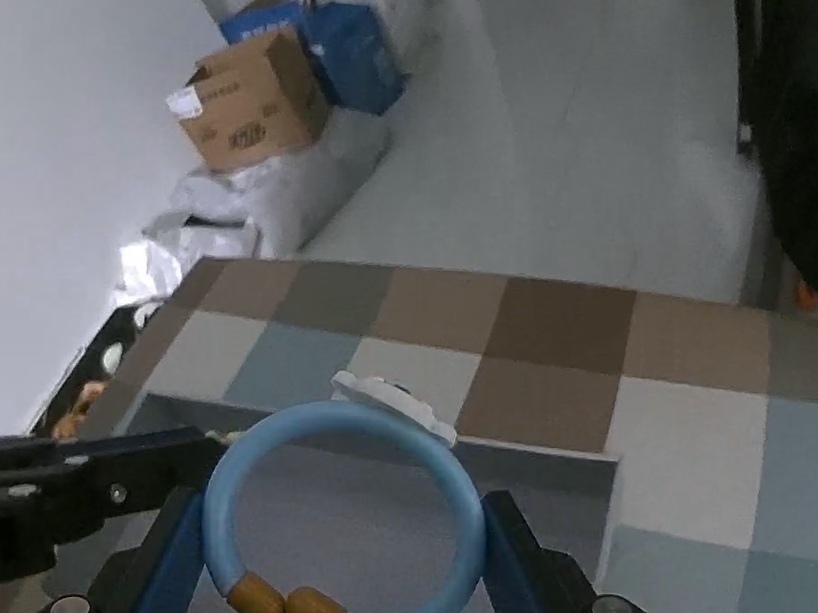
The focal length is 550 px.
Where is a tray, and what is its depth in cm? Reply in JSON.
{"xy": [542, 465], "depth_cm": 14.0}
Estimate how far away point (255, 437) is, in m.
0.116
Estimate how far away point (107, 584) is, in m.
0.081
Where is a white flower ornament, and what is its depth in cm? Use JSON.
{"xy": [391, 400], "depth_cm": 12.1}
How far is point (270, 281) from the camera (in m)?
0.331
